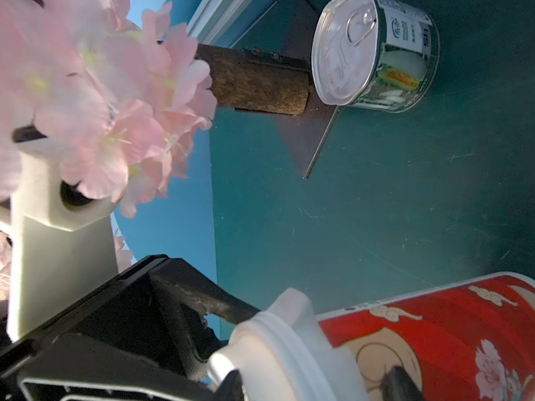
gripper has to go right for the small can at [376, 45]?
Yep.

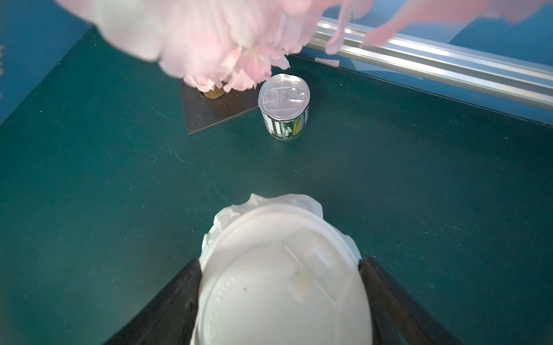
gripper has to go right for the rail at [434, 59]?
Yep.

